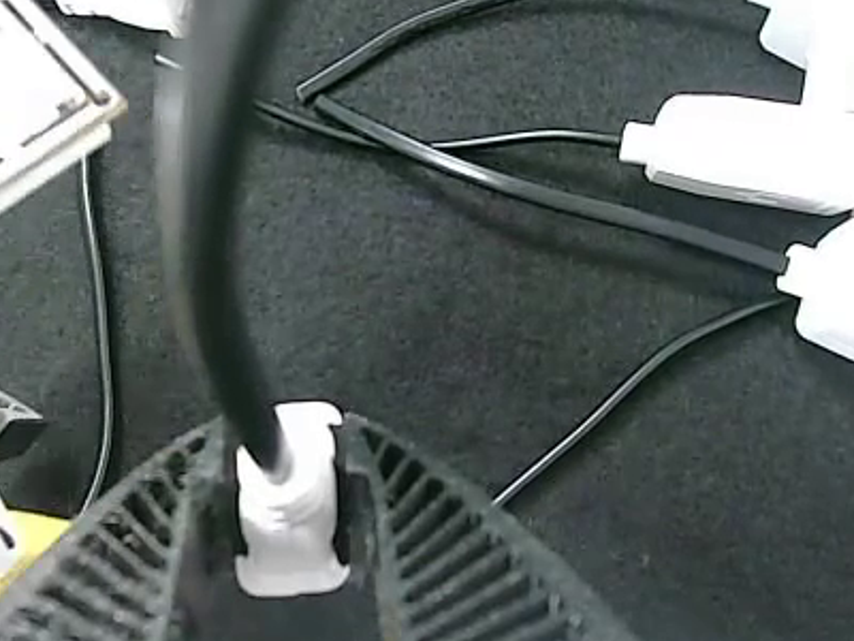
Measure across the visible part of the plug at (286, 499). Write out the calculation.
Physical size ≈ 1.3 cm
Opposite edges: (238, 501), (336, 498)
Apparent size = sqrt((336 - 238)^2 + (501 - 498)^2) = 98 px
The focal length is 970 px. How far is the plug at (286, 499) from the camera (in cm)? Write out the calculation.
Depth = focal length * physical size / apparent size = 970 * 1.3 / 98 = 12.9 cm
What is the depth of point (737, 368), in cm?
23.1
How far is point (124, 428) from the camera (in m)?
0.238
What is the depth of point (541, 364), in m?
0.235
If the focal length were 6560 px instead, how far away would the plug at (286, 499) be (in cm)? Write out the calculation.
Depth = focal length * physical size / apparent size = 6560 * 1.3 / 98 = 87.0 cm
